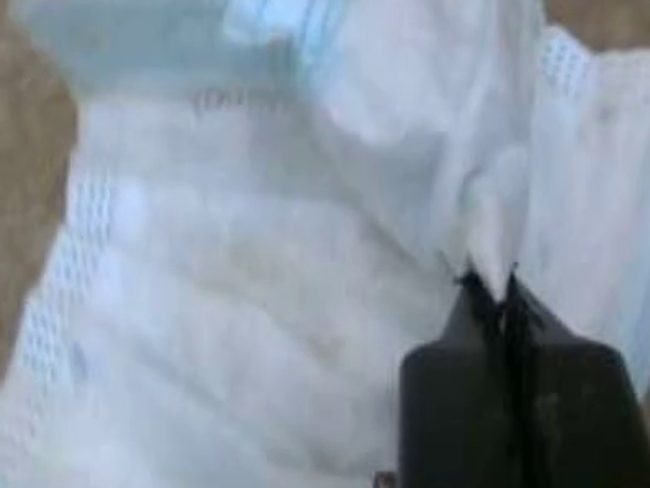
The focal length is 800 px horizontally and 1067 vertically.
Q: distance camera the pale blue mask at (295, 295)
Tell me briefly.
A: Close to 14.2 cm.
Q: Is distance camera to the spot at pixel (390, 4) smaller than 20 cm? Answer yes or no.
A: Yes
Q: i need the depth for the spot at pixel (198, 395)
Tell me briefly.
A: Looks like 13.7 cm.
